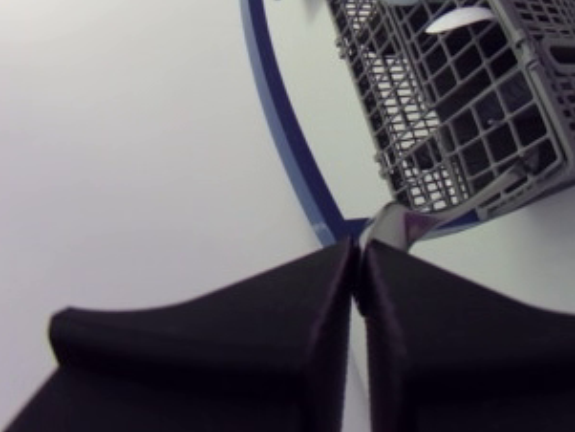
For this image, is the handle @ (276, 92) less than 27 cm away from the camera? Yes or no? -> yes
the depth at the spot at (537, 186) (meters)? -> 0.177 m, roughly.
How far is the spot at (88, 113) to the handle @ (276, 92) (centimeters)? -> I'd say 61.9 cm.
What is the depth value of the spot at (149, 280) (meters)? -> Estimated at 0.677 m.
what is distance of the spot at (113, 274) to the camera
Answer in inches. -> About 26.0 in from the camera.
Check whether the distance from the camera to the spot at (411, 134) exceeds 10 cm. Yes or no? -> yes
